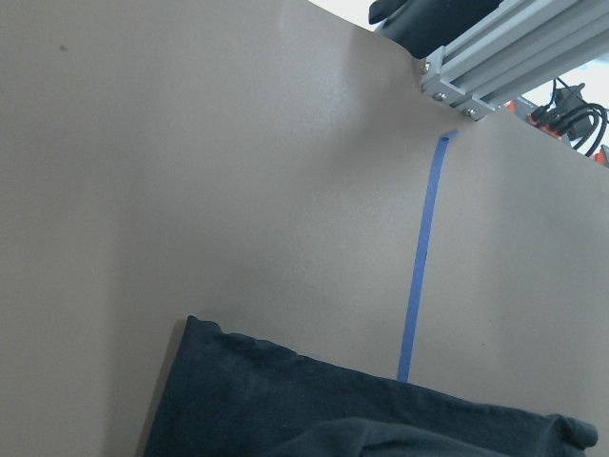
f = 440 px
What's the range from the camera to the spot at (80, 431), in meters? 0.237 m
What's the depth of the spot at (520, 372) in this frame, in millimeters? 375 mm
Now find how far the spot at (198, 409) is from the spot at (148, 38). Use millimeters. 233 mm
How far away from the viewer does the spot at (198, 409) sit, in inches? 10.1 in
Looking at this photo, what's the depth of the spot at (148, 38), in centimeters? 28.6 cm
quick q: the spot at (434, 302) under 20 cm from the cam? nope
